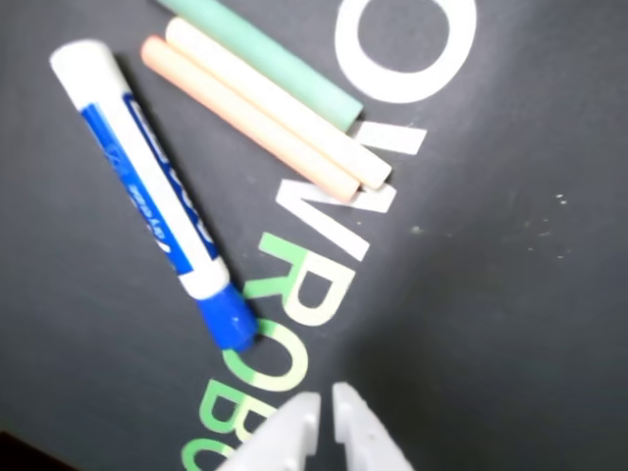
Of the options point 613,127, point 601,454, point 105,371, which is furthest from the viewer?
point 105,371

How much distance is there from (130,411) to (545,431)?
0.200 metres

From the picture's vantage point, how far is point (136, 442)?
0.631 ft

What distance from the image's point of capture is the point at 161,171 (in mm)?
117

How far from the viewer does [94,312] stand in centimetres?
16.3

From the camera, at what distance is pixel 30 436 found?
21.1 cm

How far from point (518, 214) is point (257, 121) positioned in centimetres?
9.1

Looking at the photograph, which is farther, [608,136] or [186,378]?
[186,378]

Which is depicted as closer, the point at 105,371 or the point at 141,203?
the point at 141,203

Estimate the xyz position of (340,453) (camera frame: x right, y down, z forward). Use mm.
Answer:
(14, 103, 166)

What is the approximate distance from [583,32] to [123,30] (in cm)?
14.2

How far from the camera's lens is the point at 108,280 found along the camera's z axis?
15.5 cm

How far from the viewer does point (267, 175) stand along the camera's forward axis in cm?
12.4

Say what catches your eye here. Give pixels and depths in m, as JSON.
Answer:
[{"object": "blue marker", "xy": [146, 191], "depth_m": 0.116}]

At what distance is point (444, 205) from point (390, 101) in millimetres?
39

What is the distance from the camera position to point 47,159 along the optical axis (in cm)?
13.9

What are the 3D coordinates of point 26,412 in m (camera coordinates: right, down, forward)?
(-0.172, 0.104, 0.203)

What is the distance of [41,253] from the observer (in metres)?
0.157
